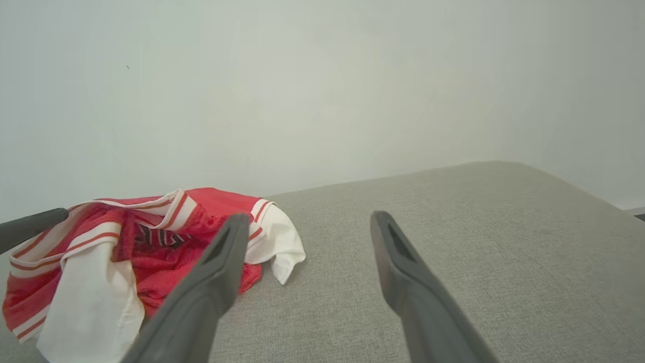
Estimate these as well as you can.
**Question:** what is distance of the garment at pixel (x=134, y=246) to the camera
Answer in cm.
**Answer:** 26.5

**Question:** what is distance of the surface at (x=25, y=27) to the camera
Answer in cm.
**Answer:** 56.7

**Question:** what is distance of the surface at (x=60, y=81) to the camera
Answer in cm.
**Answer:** 60.8

